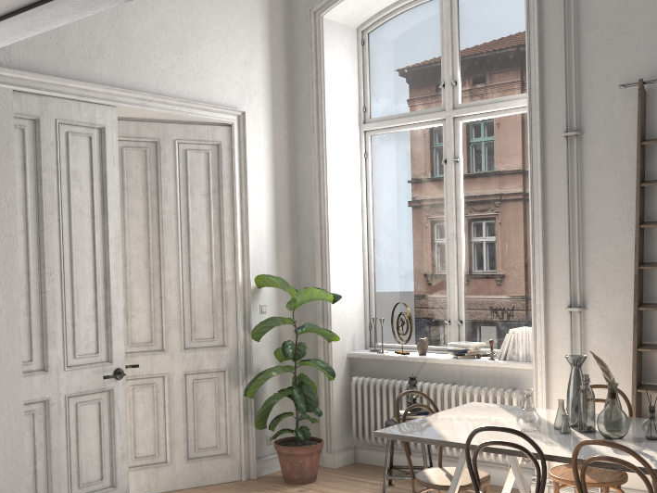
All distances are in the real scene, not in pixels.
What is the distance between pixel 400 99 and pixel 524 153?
4.07 ft

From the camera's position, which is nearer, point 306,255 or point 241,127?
point 241,127

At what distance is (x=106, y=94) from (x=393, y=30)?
263 cm

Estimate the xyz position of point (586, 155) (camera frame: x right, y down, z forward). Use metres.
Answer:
(1.69, -0.60, 5.44)

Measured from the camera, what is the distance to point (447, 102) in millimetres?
6635

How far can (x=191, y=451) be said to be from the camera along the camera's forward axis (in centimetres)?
628

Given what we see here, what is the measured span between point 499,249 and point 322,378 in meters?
1.81

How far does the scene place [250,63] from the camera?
668 centimetres

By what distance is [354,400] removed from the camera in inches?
266

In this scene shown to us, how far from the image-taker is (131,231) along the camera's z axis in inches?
241

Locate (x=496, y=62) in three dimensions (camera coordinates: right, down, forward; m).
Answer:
(1.29, -1.42, 6.41)

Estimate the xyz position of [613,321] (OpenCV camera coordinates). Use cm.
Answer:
(185, 48, 532)

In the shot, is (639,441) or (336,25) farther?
(336,25)

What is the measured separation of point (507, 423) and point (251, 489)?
2403 millimetres

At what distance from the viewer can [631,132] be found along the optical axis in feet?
17.2

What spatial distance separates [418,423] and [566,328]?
148 cm

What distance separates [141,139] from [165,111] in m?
0.35

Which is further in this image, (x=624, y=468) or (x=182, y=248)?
(x=182, y=248)

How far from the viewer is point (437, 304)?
6740 millimetres

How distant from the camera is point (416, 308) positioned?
22.5 feet

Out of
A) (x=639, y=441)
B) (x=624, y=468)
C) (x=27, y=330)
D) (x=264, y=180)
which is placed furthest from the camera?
(x=264, y=180)

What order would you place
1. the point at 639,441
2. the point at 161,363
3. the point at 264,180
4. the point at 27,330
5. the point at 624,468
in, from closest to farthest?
1. the point at 624,468
2. the point at 639,441
3. the point at 27,330
4. the point at 161,363
5. the point at 264,180

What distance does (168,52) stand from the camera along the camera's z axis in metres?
6.02
